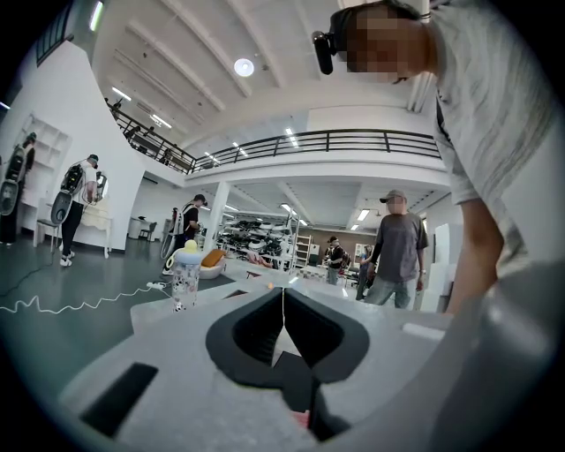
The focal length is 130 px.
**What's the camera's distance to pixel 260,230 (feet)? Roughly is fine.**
9 ft, roughly.

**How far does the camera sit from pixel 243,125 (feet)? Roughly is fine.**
Maybe 12 ft.

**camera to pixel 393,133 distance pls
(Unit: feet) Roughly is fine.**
Somewhere near 7 ft.

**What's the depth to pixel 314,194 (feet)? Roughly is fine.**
Around 13 ft.

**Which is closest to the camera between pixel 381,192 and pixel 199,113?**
Looks like pixel 381,192.

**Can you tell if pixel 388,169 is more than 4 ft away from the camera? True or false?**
true

